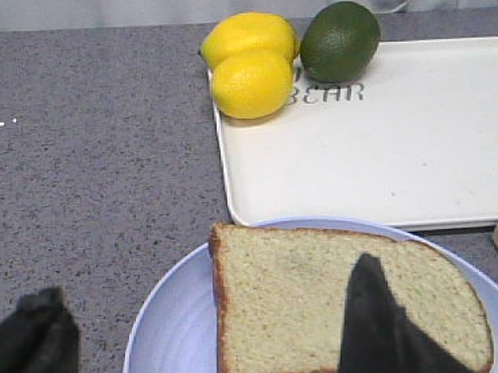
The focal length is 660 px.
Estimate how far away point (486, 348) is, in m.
0.327
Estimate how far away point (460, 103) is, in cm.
59.2
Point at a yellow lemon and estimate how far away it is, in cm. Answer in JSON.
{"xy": [252, 84], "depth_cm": 54.2}
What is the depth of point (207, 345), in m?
0.383
